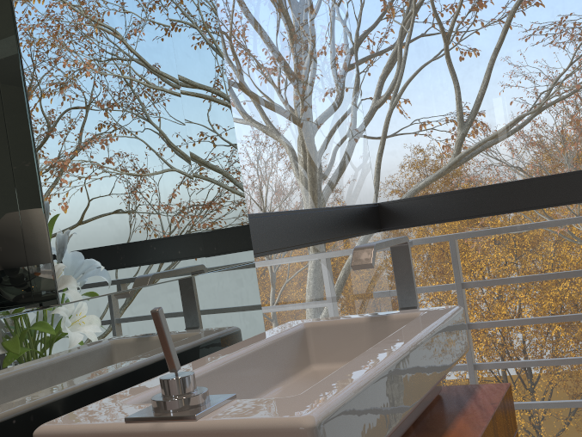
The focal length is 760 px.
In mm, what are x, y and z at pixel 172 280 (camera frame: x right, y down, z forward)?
(-198, 104, 1261)

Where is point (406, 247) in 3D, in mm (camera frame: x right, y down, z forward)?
(236, 60, 1580)

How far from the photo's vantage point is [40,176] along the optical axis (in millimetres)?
980

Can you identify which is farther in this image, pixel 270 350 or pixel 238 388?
pixel 270 350

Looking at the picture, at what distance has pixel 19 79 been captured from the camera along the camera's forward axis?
38.7 inches

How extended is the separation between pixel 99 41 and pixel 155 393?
1.75ft

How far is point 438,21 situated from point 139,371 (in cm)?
1380

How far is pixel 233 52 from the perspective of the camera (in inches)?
428

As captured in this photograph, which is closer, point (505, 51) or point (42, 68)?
point (42, 68)

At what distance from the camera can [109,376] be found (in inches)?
42.3

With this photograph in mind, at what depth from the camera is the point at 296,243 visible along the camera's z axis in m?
1.81

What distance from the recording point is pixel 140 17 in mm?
1259

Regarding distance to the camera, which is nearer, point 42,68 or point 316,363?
point 42,68

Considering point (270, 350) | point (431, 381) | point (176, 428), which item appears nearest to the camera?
point (176, 428)

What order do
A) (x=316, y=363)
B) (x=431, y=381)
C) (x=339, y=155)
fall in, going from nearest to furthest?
(x=431, y=381)
(x=316, y=363)
(x=339, y=155)

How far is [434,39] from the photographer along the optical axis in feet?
15.7

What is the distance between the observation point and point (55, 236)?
987 millimetres

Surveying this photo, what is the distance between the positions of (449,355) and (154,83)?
66cm

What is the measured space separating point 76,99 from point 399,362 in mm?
574

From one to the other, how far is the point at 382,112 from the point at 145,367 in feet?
13.2

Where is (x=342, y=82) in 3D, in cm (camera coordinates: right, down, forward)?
(96, -254, 1443)

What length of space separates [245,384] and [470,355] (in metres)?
5.50

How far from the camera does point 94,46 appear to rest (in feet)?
3.71
